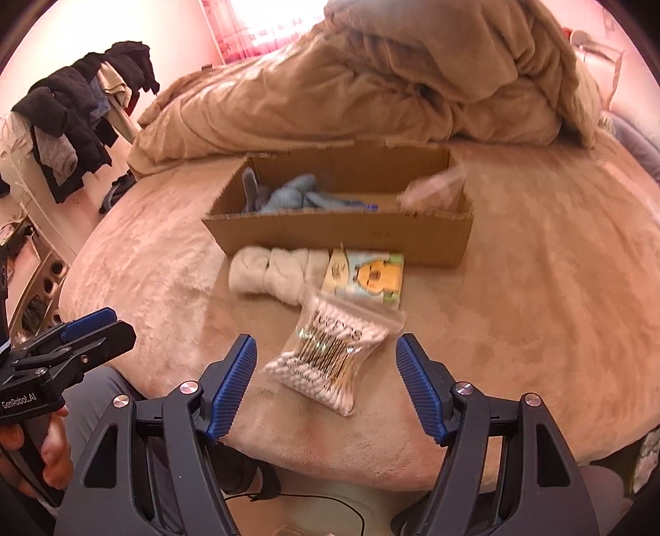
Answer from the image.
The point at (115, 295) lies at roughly 0.30m from the camera.
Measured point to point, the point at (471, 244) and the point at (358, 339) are 0.16m apart.
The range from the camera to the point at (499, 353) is 0.16m.
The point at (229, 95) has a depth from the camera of 0.43m.
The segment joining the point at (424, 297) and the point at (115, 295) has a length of 0.43m.
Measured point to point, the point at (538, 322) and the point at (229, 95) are 0.63m apart.
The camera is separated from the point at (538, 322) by 0.16m.
